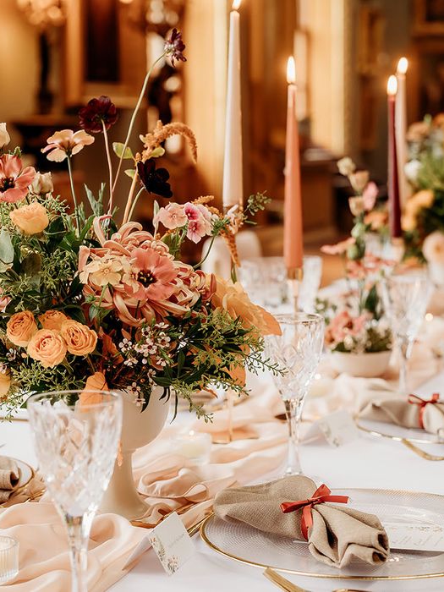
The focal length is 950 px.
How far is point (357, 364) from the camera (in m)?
2.05
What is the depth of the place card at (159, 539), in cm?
104.2
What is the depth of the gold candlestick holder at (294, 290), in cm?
179.7
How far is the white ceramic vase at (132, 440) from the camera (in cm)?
120.0
